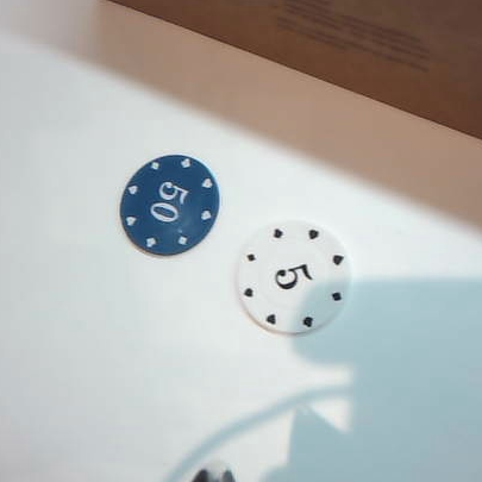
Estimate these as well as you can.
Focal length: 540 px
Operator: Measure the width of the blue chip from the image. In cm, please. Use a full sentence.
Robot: Measured across, the blue chip comes to 3.8 cm.
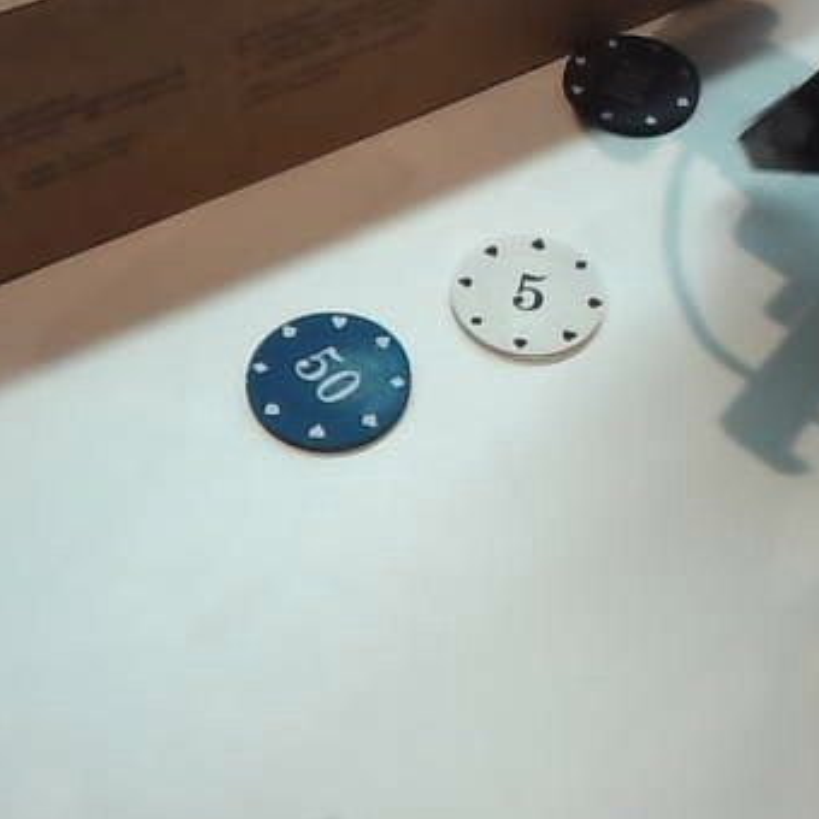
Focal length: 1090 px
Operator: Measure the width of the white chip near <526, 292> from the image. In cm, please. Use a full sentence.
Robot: Measured across, the white chip near <526, 292> comes to 3.8 cm.
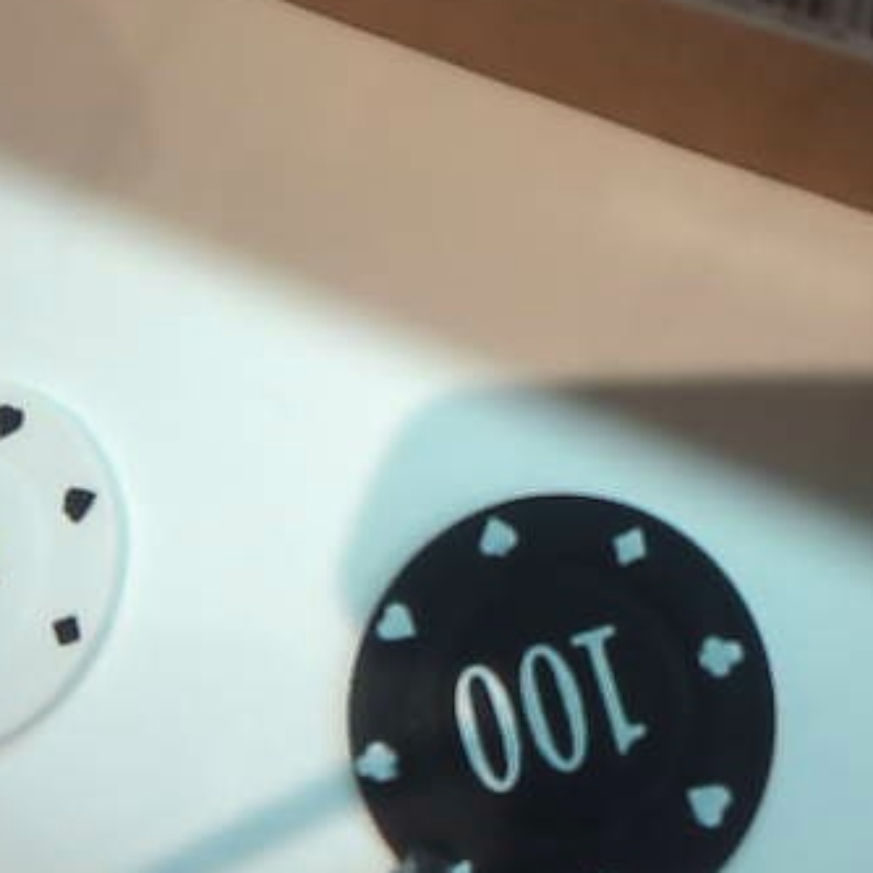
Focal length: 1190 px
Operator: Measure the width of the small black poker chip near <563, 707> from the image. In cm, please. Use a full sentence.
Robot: Measured across, the small black poker chip near <563, 707> comes to 3.8 cm.
